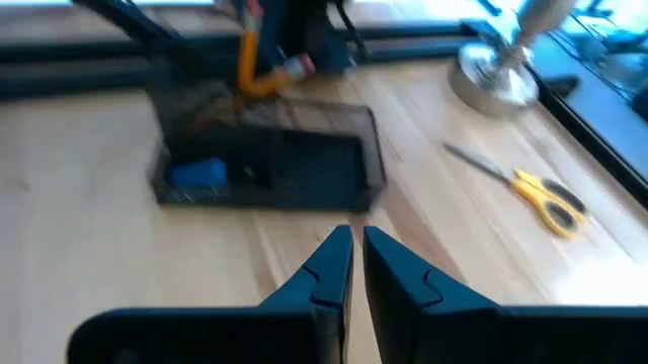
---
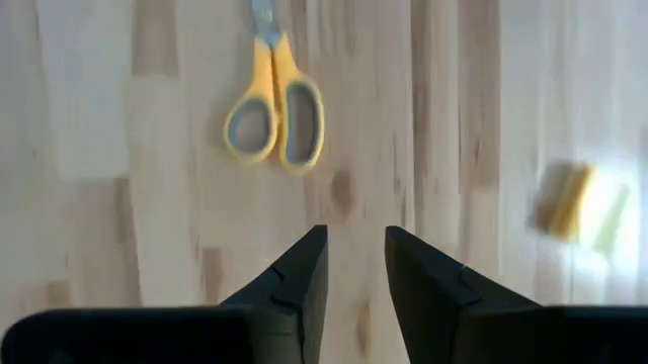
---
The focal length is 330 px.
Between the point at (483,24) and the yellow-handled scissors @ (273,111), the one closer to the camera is the yellow-handled scissors @ (273,111).
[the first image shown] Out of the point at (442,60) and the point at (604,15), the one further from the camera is the point at (604,15).
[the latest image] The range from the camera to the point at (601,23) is 0.315m.
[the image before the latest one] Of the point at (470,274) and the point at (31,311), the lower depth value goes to the point at (31,311).
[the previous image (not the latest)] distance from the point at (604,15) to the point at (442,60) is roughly 3.377m
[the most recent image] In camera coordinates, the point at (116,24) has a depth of 0.219m.
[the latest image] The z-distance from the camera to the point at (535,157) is 0.310m.
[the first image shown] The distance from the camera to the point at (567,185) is 0.430m.
